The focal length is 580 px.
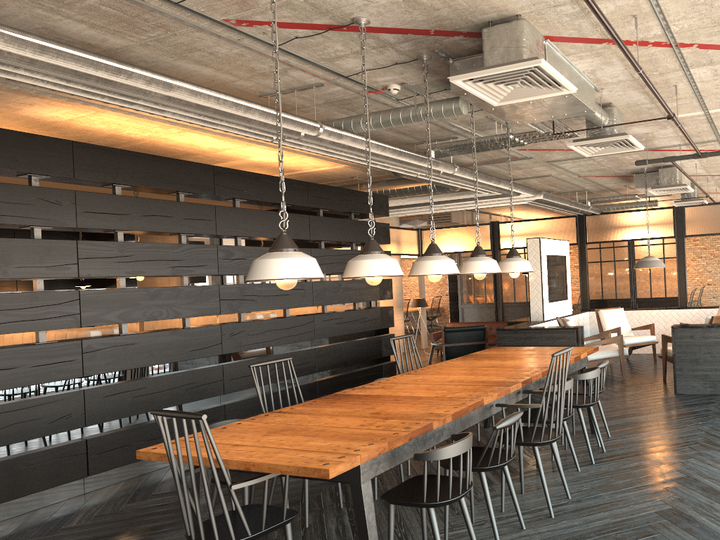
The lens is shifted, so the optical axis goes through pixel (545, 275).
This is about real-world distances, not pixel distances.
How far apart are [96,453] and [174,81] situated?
3.08m

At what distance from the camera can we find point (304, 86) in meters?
4.60

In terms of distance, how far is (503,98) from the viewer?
12.9 feet

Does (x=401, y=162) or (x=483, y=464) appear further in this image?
(x=401, y=162)

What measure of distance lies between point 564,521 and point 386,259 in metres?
1.93

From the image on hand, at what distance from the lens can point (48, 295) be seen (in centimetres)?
433

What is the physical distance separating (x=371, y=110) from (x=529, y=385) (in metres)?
2.94

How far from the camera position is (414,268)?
13.1 ft

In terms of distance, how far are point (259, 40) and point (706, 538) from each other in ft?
13.2

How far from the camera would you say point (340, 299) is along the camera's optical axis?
7.21 meters

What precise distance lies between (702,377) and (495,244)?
668 centimetres

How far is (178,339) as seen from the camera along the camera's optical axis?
5.25m

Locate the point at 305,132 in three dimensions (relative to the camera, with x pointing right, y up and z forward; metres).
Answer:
(-1.84, 1.10, 4.47)

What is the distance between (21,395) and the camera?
165 inches

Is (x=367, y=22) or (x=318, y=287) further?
(x=318, y=287)

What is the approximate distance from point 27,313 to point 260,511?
290 centimetres

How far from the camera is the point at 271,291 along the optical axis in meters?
6.23

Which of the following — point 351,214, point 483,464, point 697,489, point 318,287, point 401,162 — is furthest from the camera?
point 351,214

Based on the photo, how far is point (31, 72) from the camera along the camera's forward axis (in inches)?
122

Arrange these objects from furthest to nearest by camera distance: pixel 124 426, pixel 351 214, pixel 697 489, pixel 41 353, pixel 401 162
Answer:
1. pixel 351 214
2. pixel 401 162
3. pixel 124 426
4. pixel 41 353
5. pixel 697 489

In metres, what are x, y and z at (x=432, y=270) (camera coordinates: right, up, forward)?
(-0.76, 0.04, 3.94)

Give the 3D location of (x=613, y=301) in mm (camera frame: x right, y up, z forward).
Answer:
(1486, -570, 12776)

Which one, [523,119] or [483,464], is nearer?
[483,464]
